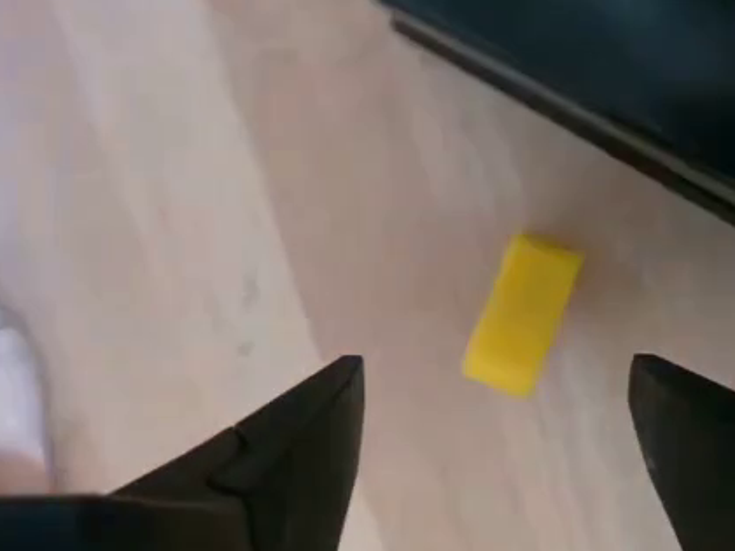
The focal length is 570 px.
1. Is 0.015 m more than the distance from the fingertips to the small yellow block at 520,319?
no
